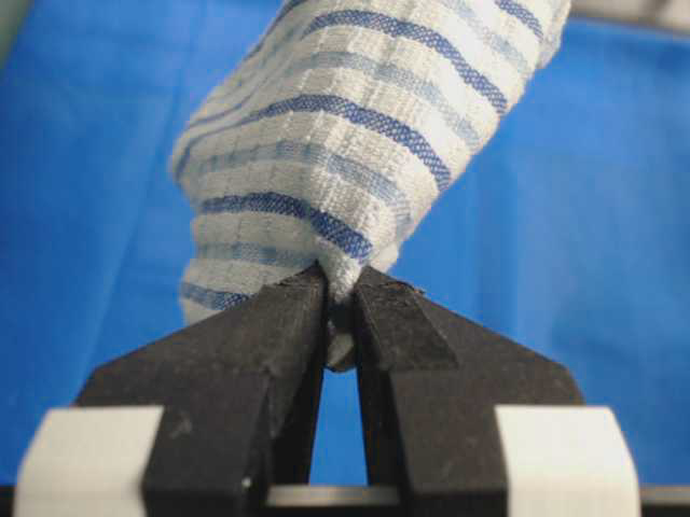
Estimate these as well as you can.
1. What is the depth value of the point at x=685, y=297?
Estimated at 55.6 cm.
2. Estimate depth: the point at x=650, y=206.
About 60.0 cm.
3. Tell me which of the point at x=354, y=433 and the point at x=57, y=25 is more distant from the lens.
The point at x=57, y=25, it's more distant.
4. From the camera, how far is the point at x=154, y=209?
55.6 cm.
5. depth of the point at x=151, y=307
Roughly 51.1 cm.
